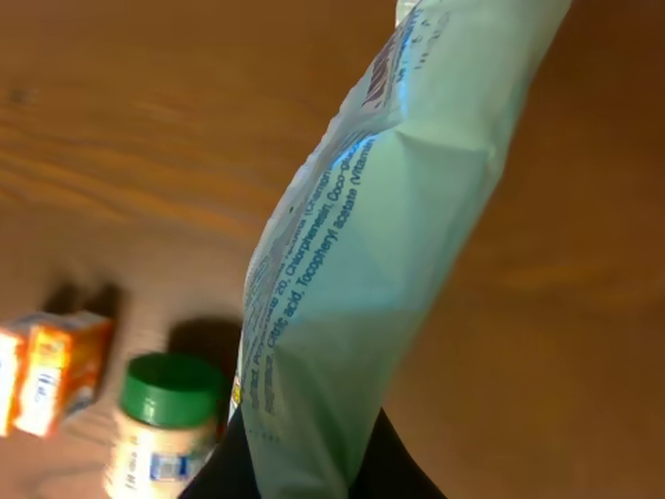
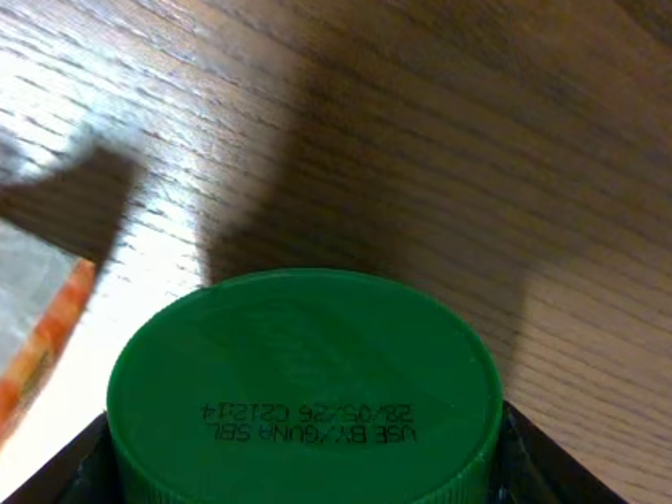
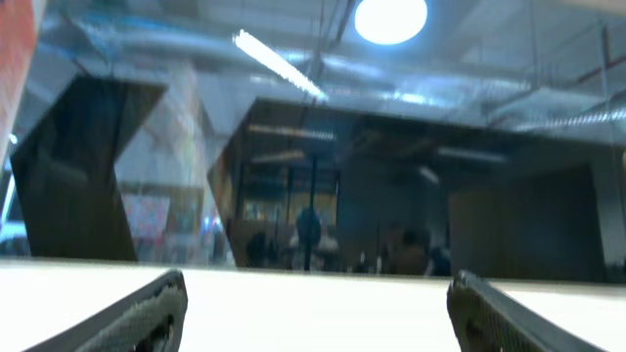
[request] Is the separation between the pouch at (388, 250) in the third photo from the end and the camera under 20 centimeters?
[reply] Yes.
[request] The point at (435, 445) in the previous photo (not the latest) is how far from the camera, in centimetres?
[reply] 7.4
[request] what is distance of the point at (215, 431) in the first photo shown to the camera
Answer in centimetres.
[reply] 28.8
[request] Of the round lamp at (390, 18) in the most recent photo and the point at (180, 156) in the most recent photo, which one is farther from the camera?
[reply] round lamp at (390, 18) in the most recent photo
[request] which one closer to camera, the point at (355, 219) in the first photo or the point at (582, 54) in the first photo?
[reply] point at (355, 219) in the first photo
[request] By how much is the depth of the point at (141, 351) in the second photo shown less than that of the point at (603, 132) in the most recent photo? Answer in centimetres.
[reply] 73.6
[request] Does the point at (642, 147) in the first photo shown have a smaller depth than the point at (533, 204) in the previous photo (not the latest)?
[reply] No.
